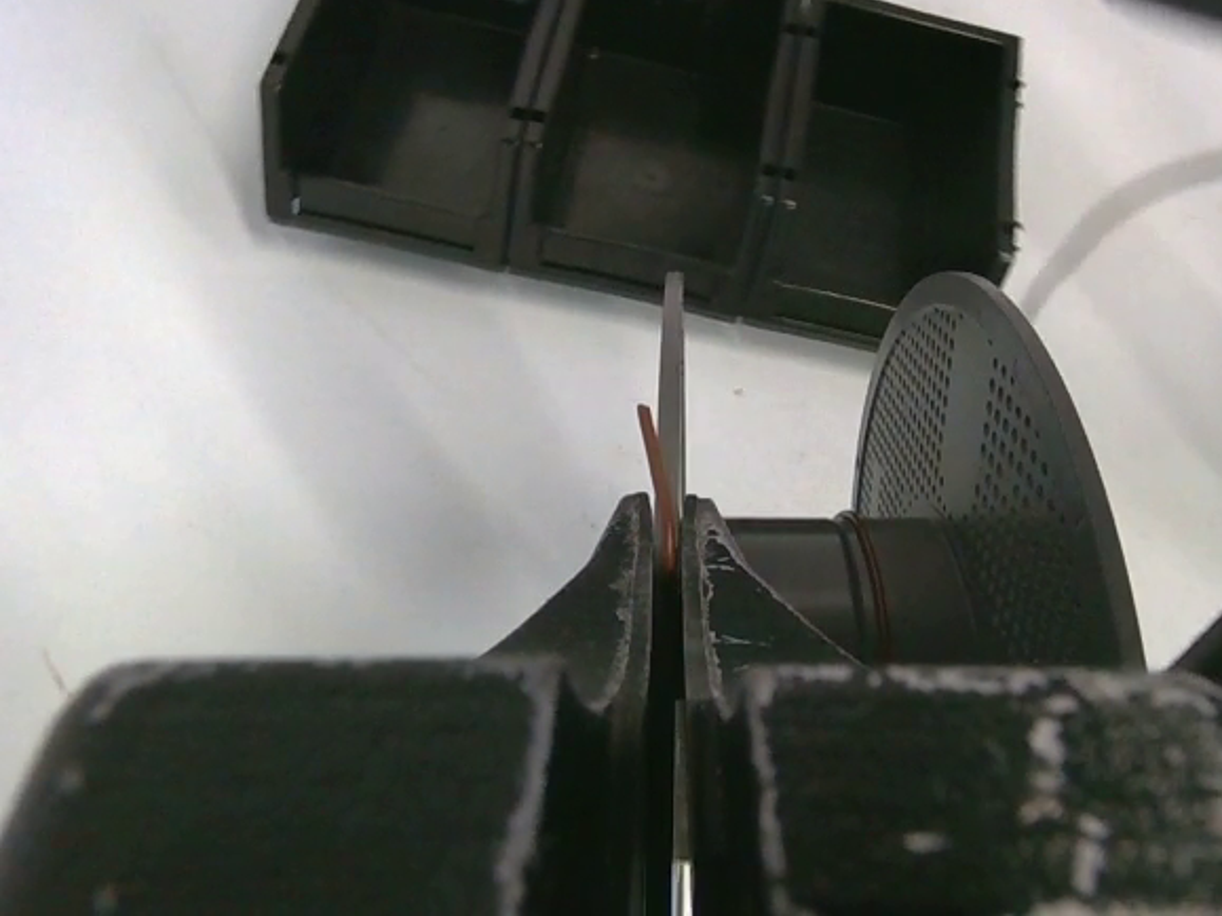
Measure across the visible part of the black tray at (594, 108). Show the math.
Actual size: about 35.8 cm
Opposite edges: (282, 41), (1011, 197)
Size in pixels = sqrt((1011 - 282)^2 + (197 - 41)^2) = 746 px
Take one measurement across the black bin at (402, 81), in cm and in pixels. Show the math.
Actual size: about 11.7 cm
Opposite edges: (284, 39), (530, 97)
Size in pixels = sqrt((530 - 284)^2 + (97 - 39)^2) = 253 px
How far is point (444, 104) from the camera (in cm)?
47.2
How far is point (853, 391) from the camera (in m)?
0.453
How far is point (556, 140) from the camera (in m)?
0.424
